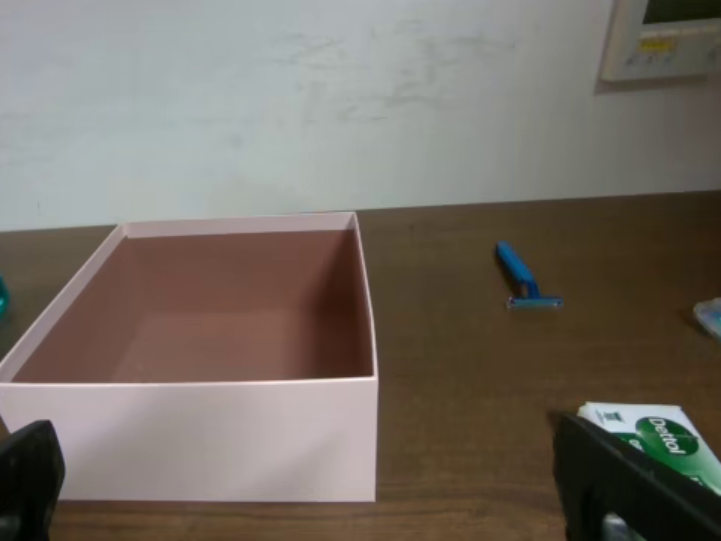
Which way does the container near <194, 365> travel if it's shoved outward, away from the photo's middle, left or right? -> Left
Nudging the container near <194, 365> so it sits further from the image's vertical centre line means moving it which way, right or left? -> Left
